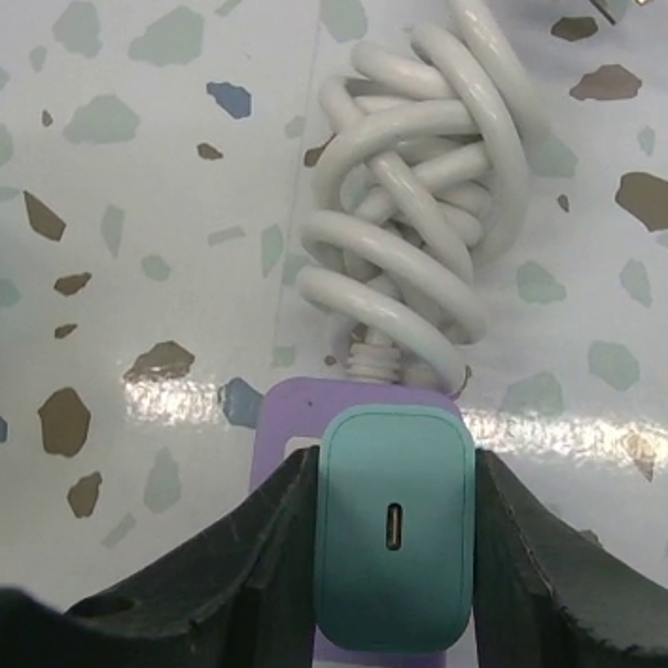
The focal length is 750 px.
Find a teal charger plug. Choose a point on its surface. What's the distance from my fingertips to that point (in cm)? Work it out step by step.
Where the fingertips would meet: pixel (394, 470), depth ~ 14.9 cm
Teal charger plug: pixel (396, 464), depth ~ 12.8 cm
Ahead = object depth - fingertip depth = 12.8 - 14.9 = -2.1 cm
Right of the fingertips ~ 0.1 cm
Down from the fingertips ~ -0.3 cm
Total distance = sqrt(ahead**2 + right**2 + down**2) = sqrt((-2.1)**2 + 0.1**2 + (-0.3)**2) = 2.1 cm
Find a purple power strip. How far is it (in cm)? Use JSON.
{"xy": [299, 407], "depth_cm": 17.3}
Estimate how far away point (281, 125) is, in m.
0.218
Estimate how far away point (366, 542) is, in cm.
12.7
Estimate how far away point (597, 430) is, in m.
0.202
